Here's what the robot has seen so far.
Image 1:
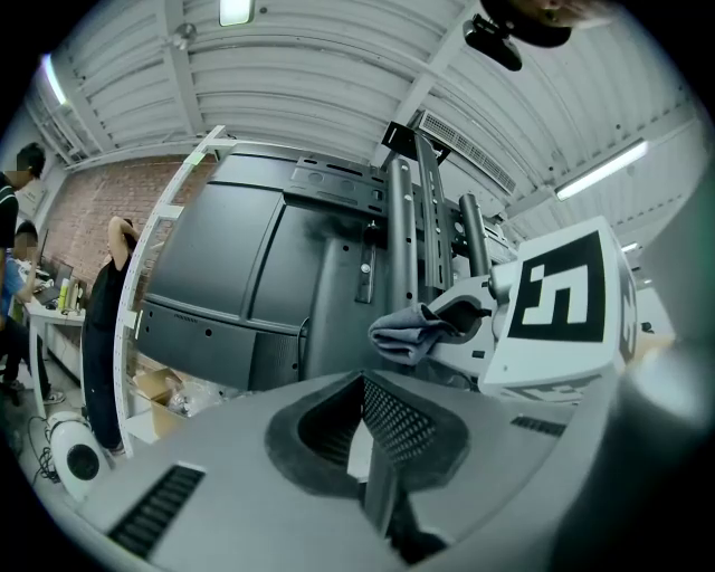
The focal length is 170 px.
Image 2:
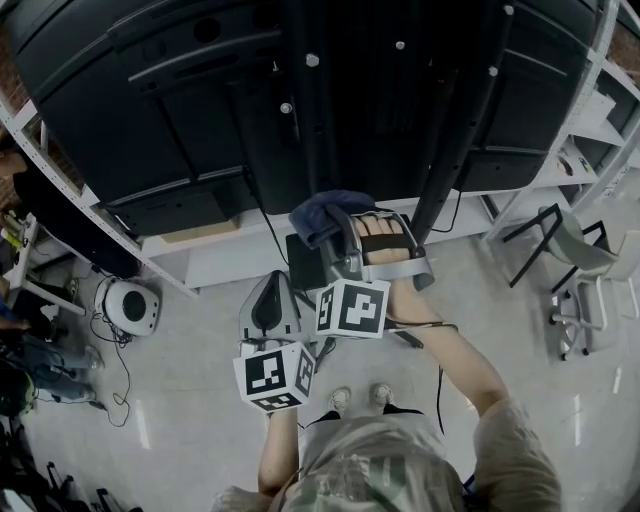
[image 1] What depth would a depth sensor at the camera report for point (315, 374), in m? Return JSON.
{"result_m": 0.252}
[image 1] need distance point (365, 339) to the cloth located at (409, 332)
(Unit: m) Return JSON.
{"result_m": 0.155}
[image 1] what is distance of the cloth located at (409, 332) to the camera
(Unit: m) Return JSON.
{"result_m": 0.149}
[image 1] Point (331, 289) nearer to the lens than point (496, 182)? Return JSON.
{"result": true}
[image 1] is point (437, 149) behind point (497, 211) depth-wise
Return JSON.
{"result": false}
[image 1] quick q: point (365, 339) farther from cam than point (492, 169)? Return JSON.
{"result": false}
